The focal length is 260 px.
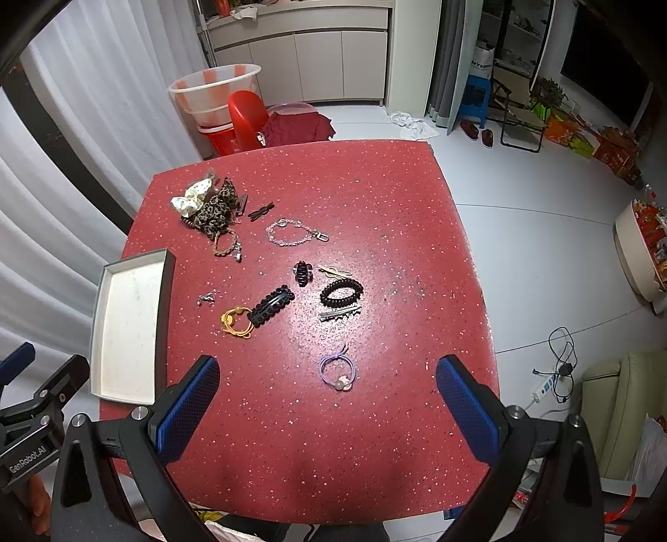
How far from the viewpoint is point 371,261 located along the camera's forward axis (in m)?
0.42

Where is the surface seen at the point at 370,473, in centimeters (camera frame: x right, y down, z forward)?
(6.3, 27.2, 29.3)

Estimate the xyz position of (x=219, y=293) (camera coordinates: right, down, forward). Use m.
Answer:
(-0.186, 0.015, 0.419)

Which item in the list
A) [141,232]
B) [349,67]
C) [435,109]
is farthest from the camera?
[435,109]

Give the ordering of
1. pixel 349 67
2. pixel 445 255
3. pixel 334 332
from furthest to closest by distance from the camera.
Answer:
pixel 349 67, pixel 445 255, pixel 334 332

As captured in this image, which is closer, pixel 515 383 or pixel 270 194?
pixel 270 194

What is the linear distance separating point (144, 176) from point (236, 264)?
2.240 feet

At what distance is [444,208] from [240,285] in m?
0.41

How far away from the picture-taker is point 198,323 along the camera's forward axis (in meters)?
0.40

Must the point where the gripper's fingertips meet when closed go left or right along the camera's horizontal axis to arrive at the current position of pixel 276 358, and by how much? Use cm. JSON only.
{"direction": "left", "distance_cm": 7.7}

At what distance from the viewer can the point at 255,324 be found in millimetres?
389

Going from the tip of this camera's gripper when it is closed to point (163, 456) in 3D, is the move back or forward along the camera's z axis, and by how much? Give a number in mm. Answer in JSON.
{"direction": "back", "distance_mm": 72}

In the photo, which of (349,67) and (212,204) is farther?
(349,67)

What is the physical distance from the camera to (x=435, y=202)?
1.535ft

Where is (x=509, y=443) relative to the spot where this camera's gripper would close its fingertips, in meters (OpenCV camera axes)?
(0.056, 0.013, -0.077)

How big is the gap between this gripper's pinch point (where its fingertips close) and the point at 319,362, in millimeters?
249

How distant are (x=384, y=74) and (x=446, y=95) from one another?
0.45 m

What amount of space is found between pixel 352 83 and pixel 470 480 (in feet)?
6.66

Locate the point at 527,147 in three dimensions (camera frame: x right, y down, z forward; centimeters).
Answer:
(162.3, -110.5, 136.4)

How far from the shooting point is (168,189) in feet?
1.81

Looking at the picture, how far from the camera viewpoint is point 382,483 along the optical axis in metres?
0.28

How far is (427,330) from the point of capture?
372mm

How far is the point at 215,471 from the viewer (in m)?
0.30

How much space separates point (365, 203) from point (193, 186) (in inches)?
14.38

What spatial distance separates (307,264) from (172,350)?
0.28m

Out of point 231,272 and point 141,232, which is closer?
point 231,272

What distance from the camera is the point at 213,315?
15.91 inches
